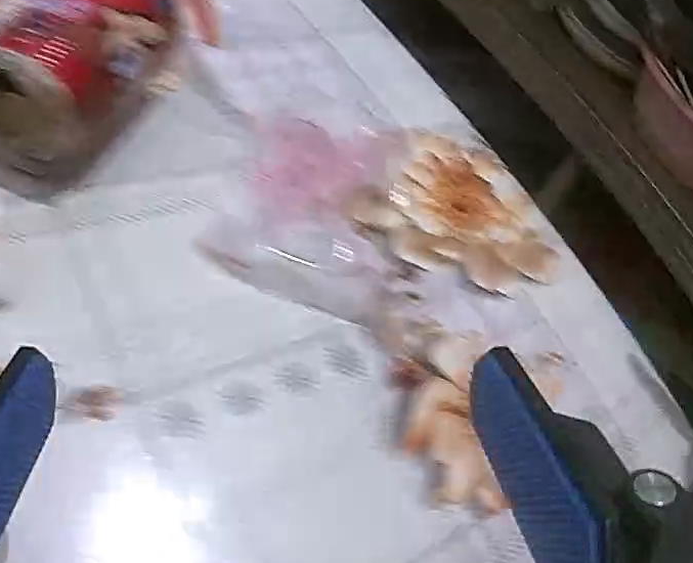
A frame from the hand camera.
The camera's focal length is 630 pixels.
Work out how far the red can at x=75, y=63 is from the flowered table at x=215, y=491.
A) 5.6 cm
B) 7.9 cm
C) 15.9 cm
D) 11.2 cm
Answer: C) 15.9 cm
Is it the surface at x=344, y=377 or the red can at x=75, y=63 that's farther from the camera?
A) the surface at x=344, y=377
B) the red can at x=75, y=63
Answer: A) the surface at x=344, y=377
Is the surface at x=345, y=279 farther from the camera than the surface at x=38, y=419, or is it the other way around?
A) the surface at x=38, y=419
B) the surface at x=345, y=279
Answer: B) the surface at x=345, y=279
